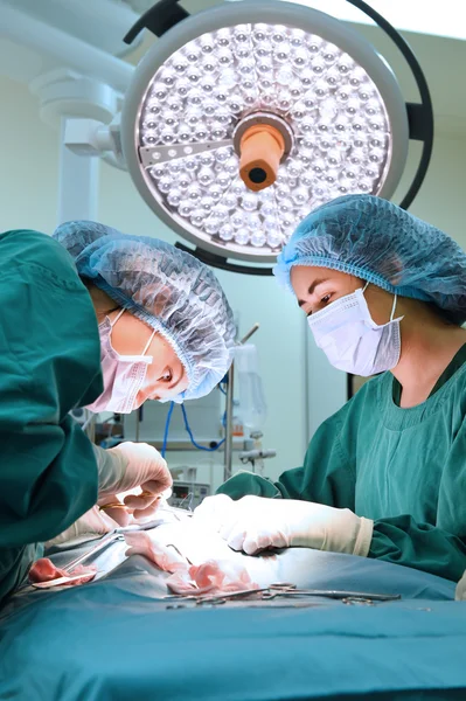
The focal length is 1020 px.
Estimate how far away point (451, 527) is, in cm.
131.9
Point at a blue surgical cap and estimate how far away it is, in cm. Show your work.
Pixel: (159, 296)
Endpoints: (77, 221), (229, 361)
Size in pixels = sqrt((229 - 77)**2 + (361 - 221)**2) = 207 px
Actual size ~ 28.9 cm
Depth = focal length * actual size / size in pixels = 1020 * 28.9 / 207 = 142.4 cm
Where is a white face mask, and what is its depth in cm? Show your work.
Pixel: (119, 373)
Endpoints: (119, 413), (122, 310)
Size in pixels = sqrt((122 - 119)**2 + (413 - 310)**2) = 103 px
Actual size ~ 14.2 cm
Depth = focal length * actual size / size in pixels = 1020 * 14.2 / 103 = 140.6 cm
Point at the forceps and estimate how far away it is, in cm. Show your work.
Pixel: (328, 595)
Endpoints: (264, 591), (398, 598)
Size in pixels = sqrt((398 - 264)**2 + (598 - 591)**2) = 134 px
Actual size ~ 14.0 cm
Depth = focal length * actual size / size in pixels = 1020 * 14.0 / 134 = 106.6 cm
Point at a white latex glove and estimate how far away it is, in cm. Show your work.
Pixel: (284, 525)
Endpoints: (193, 515), (370, 534)
Size in pixels = sqrt((370 - 193)**2 + (534 - 515)**2) = 178 px
Actual size ~ 23.5 cm
Depth = focal length * actual size / size in pixels = 1020 * 23.5 / 178 = 134.7 cm
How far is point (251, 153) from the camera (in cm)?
113.0
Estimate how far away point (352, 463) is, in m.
1.693
